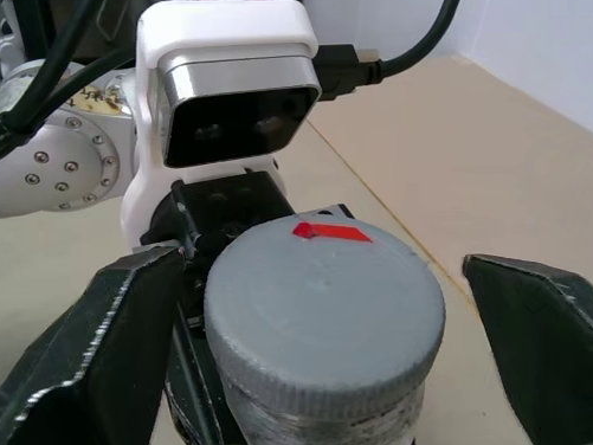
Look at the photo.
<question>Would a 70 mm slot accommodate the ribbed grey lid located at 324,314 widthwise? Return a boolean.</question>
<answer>true</answer>
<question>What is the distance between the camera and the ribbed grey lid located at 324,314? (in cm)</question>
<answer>It's about 9 cm away.</answer>
